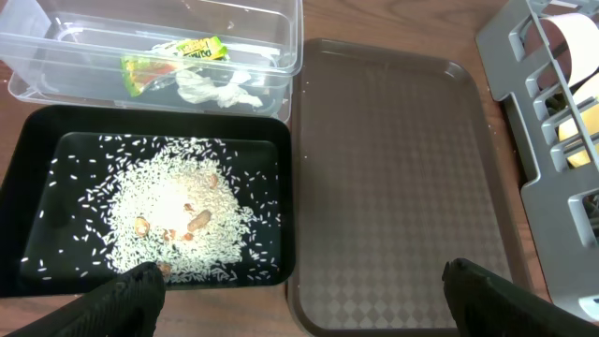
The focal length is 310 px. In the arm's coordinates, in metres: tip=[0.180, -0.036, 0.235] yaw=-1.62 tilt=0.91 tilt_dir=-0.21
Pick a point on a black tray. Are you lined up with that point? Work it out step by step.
Black tray: at (61, 131)
Spot straight below the gripper: (249, 299)
Error right in the picture ≈ -0.225 m
Error up in the picture ≈ 0.169 m
Picture right, in the arm's axes = (cos(yaw), sin(yaw)) = (cos(-1.62), sin(-1.62)) = (-0.049, -0.999)
Picture up, in the arm's axes = (-sin(yaw), cos(yaw)) = (0.999, -0.049)
Move = error right × picture right + error up × picture up = -0.225 × (-0.049, -0.999) + 0.169 × (0.999, -0.049) = (0.180, 0.216) m
Target = tip + move = (0.180, -0.036) + (0.180, 0.216) = (0.360, 0.180) m
Length of the move = √(0.180² + 0.216²) = 0.281 m
Lined up (within 0.02 m)? 0.281 ≥ 0.02, so no
